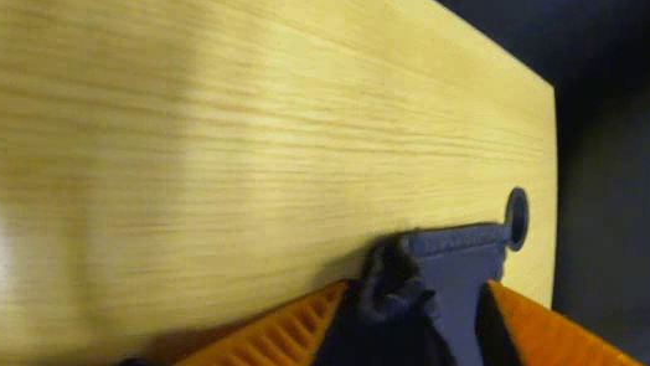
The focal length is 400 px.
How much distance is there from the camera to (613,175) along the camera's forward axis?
13.08 inches

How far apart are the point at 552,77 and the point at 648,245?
9.75 inches

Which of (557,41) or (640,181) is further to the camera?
(557,41)

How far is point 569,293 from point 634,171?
0.172 metres

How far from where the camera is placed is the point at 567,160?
0.376 m

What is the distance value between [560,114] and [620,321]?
0.284 m

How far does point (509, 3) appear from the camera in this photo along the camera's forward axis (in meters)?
0.419

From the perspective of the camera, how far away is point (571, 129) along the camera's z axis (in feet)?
1.223

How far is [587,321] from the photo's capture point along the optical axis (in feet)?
1.151

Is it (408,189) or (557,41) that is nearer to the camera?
(408,189)

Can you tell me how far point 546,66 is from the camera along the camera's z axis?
1.302ft

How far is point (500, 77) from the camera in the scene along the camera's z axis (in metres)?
0.251

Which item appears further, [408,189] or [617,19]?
[617,19]

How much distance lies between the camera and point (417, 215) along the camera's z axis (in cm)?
18.3

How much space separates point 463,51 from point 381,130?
9.9 centimetres

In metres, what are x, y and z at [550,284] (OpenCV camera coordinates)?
(0.237, 0.135, 0.371)

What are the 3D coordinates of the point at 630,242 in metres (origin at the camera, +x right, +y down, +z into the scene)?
(0.306, 0.082, 0.315)

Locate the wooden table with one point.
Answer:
(127,103)
